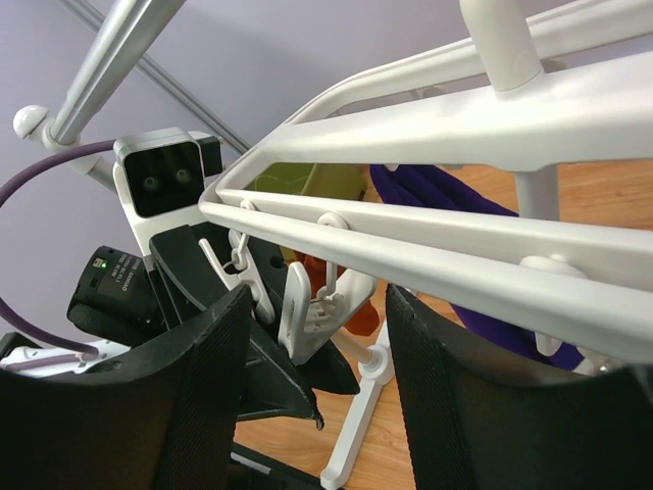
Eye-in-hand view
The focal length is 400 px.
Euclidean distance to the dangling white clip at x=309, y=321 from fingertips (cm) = 1.1
